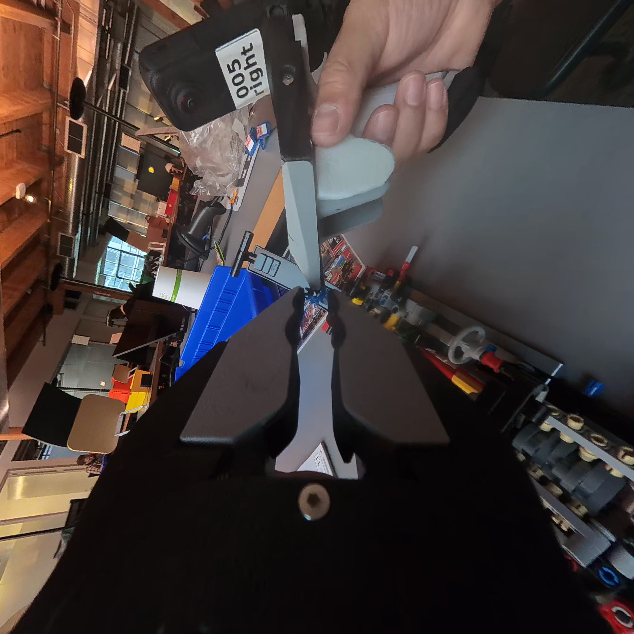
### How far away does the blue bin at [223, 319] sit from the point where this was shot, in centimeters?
About 53.1 cm from the camera.

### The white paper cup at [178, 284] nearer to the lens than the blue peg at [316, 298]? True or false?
false

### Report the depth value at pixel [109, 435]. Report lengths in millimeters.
Close to 1566 mm.

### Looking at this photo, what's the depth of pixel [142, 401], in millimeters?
It's 1928 mm away.

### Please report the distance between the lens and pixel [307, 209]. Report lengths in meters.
Roughly 0.136 m from the viewpoint.

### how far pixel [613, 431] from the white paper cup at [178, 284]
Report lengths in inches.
Somewhere around 23.4 in.

